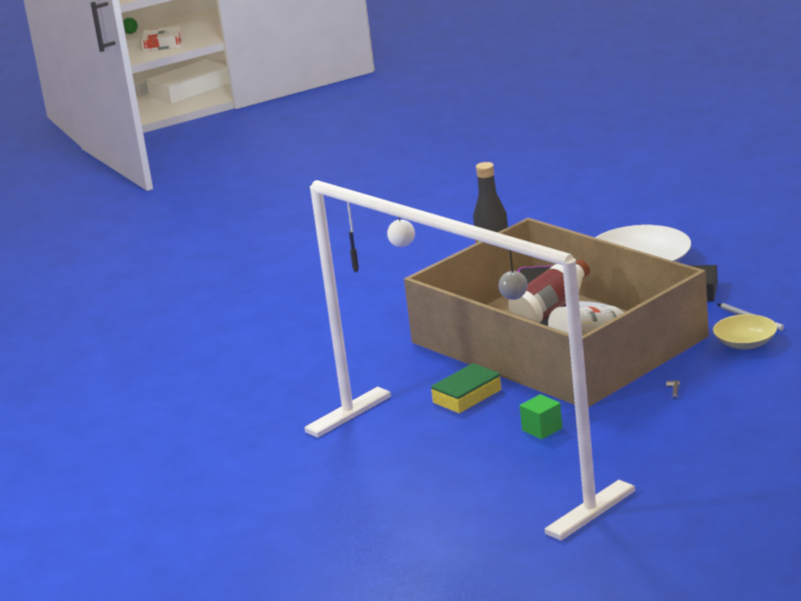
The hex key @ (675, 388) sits three hundred nine centimetres from the camera.
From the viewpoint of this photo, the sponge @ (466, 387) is three hundred thirteen centimetres away.
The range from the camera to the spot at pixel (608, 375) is three hundred ten centimetres.
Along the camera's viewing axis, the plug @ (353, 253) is two hundred ninety-seven centimetres out.
